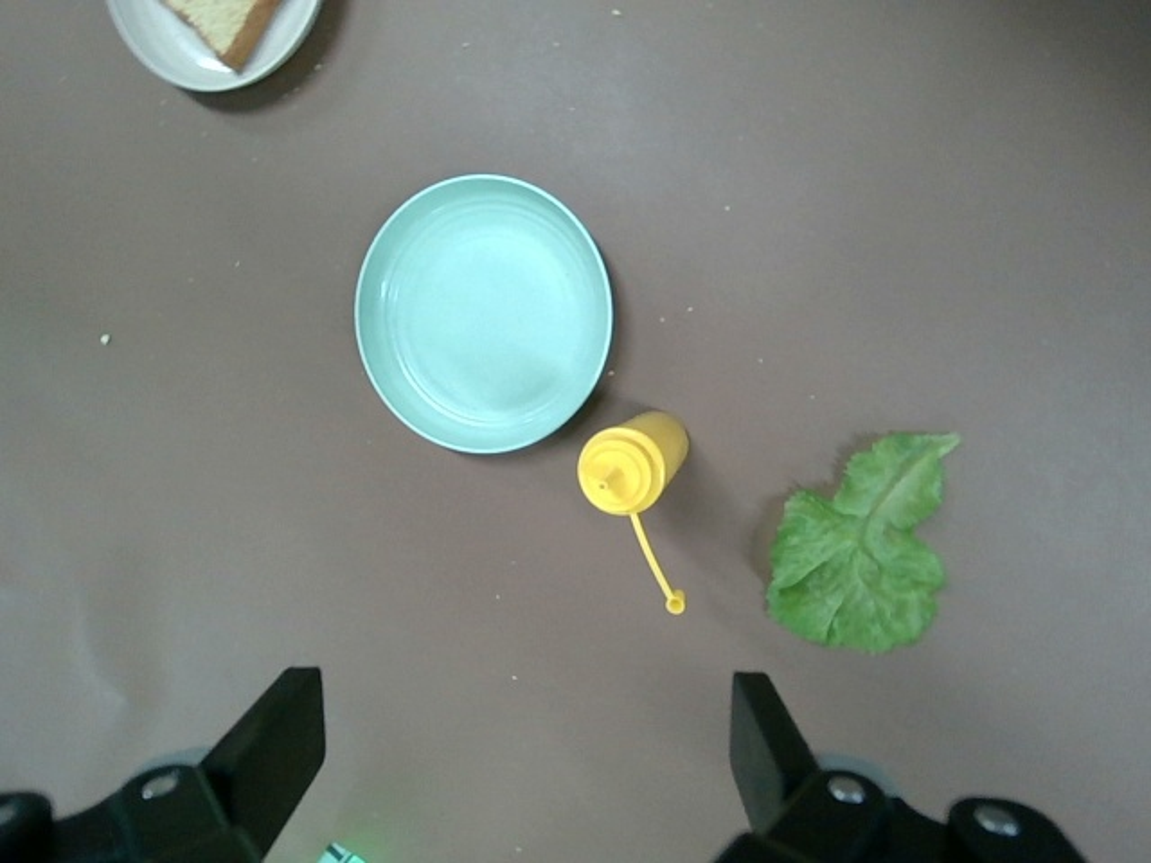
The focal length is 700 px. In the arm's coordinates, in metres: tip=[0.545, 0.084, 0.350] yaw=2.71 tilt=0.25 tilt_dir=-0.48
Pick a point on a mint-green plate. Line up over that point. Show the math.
Mint-green plate: at (486, 292)
Spot straight below the gripper: (681, 466)
Gap right in the picture ≈ -0.144 m
Gap up in the picture ≈ 0.129 m
Picture right, in the arm's axes = (cos(yaw), sin(yaw)) = (cos(2.71), sin(2.71)) = (-0.908, 0.418)
Picture up, in the arm's axes = (-sin(yaw), cos(yaw)) = (-0.418, -0.908)
Move = gap right × picture right + gap up × picture up = -0.144 × (-0.908, 0.418) + 0.129 × (-0.418, -0.908) = (0.077, -0.177) m
Target = tip + move = (0.545, 0.084) + (0.077, -0.177) = (0.622, -0.093) m
Distance to move = √(0.077² + (-0.177)²) = 0.193 m
Already lined up (within 0.02 m)? 0.193 ≥ 0.02, so no
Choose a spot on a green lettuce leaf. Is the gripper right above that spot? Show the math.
Green lettuce leaf: at (856, 583)
Spot straight below the gripper: (681, 466)
Gap right in the picture ≈ 0.120 m
Gap up in the picture ≈ -0.077 m
Picture right, in the arm's axes = (cos(yaw), sin(yaw)) = (cos(2.71), sin(2.71)) = (-0.908, 0.418)
Picture up, in the arm's axes = (-sin(yaw), cos(yaw)) = (-0.418, -0.908)
Move = gap right × picture right + gap up × picture up = 0.120 × (-0.908, 0.418) + (-0.077) × (-0.418, -0.908) = (-0.077, 0.120) m
Target = tip + move = (0.545, 0.084) + (-0.077, 0.120) = (0.468, 0.204) m
Distance to move = √((-0.077)² + 0.120²) = 0.143 m
Lined up (within 0.02 m)? 0.143 ≥ 0.02, so no
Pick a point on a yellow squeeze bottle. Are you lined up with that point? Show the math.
Yellow squeeze bottle: at (630, 462)
Spot straight below the gripper: (681, 466)
Gap right in the picture ≈ -0.011 m
Gap up in the picture ≈ 0.025 m
Picture right, in the arm's axes = (cos(yaw), sin(yaw)) = (cos(2.71), sin(2.71)) = (-0.908, 0.418)
Picture up, in the arm's axes = (-sin(yaw), cos(yaw)) = (-0.418, -0.908)
Move = gap right × picture right + gap up × picture up = -0.011 × (-0.908, 0.418) + 0.025 × (-0.418, -0.908) = (0.000, -0.027) m
Target = tip + move = (0.545, 0.084) + (0.000, -0.027) = (0.545, 0.057) m
Distance to move = √(0.000² + (-0.027)²) = 0.027 m
Lined up (within 0.02 m)? 0.027 ≥ 0.02, so no
